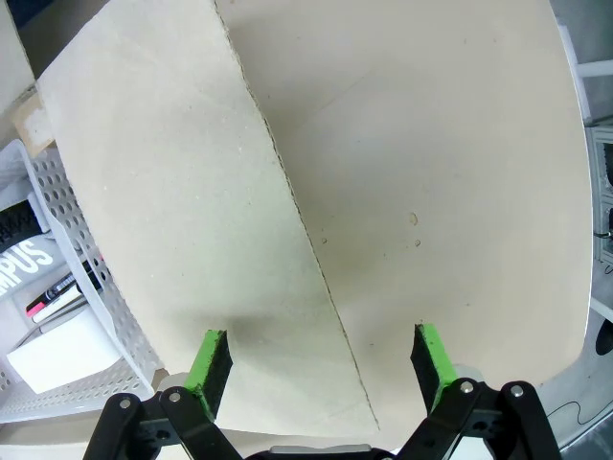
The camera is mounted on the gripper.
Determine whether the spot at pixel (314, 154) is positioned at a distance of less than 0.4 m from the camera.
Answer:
Yes
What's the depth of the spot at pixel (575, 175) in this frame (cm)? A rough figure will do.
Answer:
28 cm
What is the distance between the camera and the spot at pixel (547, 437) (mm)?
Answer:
64 mm
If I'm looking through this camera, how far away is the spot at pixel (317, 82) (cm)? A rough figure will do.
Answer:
25 cm
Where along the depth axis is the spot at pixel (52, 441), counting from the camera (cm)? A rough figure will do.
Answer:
23 cm
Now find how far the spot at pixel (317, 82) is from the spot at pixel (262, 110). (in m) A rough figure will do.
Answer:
0.05 m
